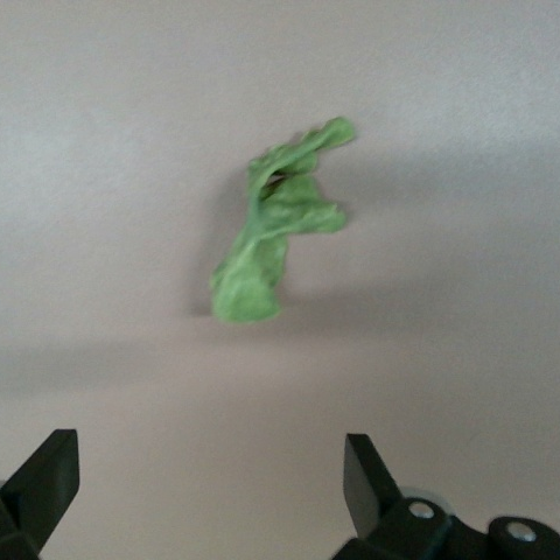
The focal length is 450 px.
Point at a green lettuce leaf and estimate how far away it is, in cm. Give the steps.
Location: (287, 204)
Edge pixels: (253, 321), (318, 130)
Apparent span = √((318 − 253)² + (321 − 130)²) = 202 px
Actual span ≈ 12.2 cm
Depth = focal length × actual span ÷ apparent span = 450 × 12.2 ÷ 202 = 27.2 cm
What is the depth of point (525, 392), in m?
0.332
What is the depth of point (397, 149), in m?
0.288
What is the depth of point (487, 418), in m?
0.337
